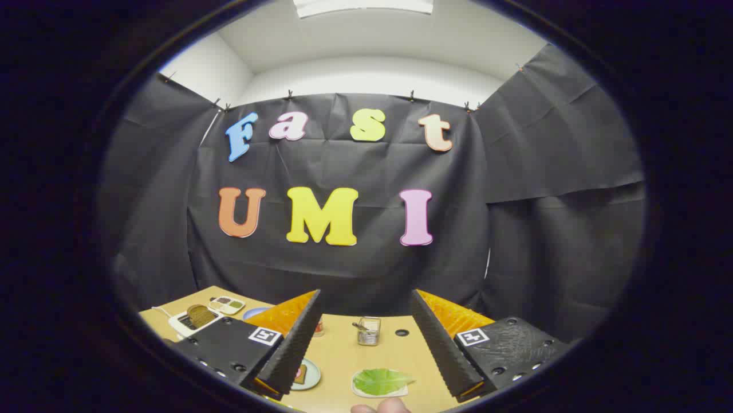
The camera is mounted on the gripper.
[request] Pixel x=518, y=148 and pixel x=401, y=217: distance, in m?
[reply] About 0.719 m
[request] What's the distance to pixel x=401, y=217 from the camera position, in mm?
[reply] About 884 mm
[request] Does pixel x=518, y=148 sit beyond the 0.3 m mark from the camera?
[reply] Yes
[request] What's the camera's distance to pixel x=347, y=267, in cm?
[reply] About 85.2 cm
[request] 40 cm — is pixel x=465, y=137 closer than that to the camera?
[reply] No
